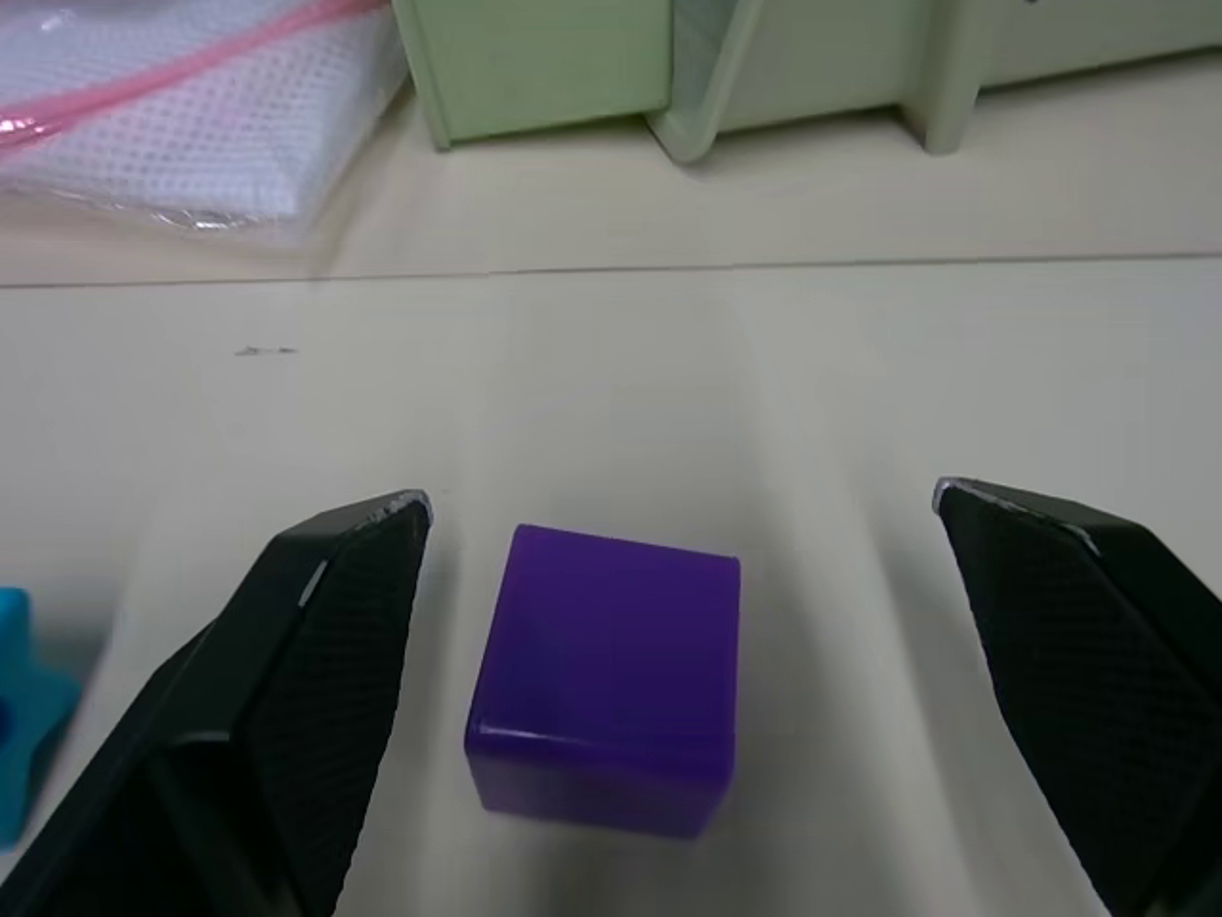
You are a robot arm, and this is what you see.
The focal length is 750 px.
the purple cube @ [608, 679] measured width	3cm
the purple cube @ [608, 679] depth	9cm
